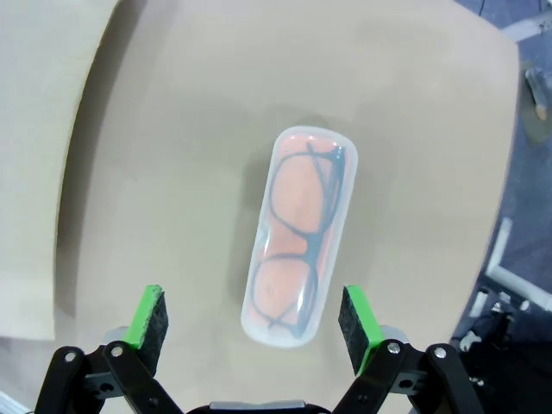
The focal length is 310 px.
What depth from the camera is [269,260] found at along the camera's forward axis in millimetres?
243

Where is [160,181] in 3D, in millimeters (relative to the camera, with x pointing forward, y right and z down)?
(230, -90, -24)

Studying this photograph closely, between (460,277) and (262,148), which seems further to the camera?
(460,277)

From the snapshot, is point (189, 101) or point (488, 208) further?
point (488, 208)

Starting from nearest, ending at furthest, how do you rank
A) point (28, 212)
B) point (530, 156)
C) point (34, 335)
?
point (28, 212), point (34, 335), point (530, 156)

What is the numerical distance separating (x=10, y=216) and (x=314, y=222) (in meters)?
0.241

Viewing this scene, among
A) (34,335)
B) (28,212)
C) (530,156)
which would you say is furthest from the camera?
(530,156)

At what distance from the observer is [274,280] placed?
0.246m

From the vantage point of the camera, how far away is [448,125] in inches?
9.16

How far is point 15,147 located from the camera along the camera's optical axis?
166mm

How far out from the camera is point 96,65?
0.695 ft

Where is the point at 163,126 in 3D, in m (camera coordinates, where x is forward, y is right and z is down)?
(0.224, -0.087, -0.067)

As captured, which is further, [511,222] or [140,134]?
[511,222]

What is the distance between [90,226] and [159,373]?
15.3 centimetres

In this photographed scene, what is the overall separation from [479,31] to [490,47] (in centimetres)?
1.9

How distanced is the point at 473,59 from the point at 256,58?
0.655ft

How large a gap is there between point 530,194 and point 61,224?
5.570 ft

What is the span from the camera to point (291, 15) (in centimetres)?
21.4

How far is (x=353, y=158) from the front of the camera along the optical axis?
0.233 meters

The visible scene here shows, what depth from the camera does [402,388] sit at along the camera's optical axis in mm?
90

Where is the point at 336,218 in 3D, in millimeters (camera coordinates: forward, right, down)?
(240, 47, 4)

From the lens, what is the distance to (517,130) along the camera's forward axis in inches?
43.58

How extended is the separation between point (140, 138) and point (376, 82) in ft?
0.629
